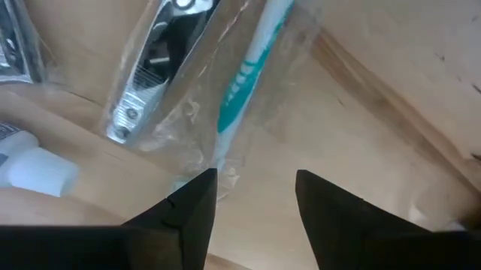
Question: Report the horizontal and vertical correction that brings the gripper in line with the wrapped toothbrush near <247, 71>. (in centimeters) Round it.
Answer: 1 cm to the left, 5 cm up

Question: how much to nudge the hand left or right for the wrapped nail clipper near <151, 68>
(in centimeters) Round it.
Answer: 4 cm to the left

